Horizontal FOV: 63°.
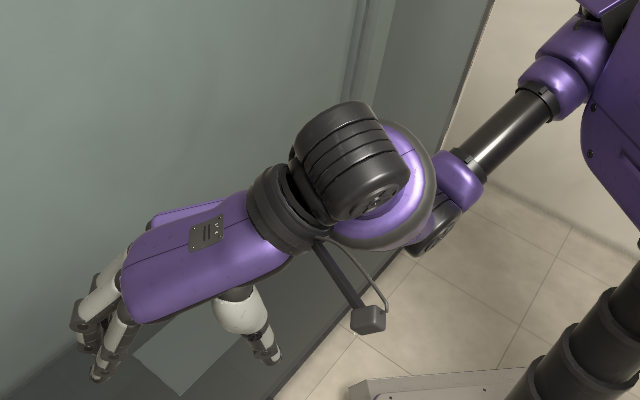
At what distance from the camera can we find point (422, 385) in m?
1.570

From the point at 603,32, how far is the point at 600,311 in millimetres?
485

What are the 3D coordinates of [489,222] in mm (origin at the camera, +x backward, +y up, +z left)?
(-2373, -102, -766)

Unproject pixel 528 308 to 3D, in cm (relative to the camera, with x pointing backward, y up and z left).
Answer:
(-204.8, -42.3, -81.3)

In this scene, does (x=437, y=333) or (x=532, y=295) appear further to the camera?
(x=532, y=295)

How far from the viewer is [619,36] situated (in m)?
0.863

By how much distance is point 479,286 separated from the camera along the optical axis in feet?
6.881

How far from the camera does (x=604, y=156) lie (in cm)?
85.8

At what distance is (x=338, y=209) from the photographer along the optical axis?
1.472 ft

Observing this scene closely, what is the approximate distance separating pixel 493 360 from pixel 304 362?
67.5 centimetres

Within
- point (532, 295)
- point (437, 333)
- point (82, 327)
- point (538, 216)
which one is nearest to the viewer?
point (82, 327)

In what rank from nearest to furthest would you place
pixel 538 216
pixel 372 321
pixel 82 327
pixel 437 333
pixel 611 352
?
pixel 372 321 < pixel 82 327 < pixel 611 352 < pixel 437 333 < pixel 538 216

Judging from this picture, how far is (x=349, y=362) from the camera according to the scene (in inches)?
70.36

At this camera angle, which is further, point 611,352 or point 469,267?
point 469,267

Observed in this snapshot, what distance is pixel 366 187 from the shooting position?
0.432m

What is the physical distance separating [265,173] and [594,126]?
644 millimetres

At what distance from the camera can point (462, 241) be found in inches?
89.20

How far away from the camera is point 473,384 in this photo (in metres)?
1.596

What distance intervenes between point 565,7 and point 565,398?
1517mm

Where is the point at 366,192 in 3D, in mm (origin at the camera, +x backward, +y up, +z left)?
(-437, 6, -39)

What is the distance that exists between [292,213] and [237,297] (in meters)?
0.108

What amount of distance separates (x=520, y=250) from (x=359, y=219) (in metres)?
1.933

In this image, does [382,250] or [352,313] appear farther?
[382,250]
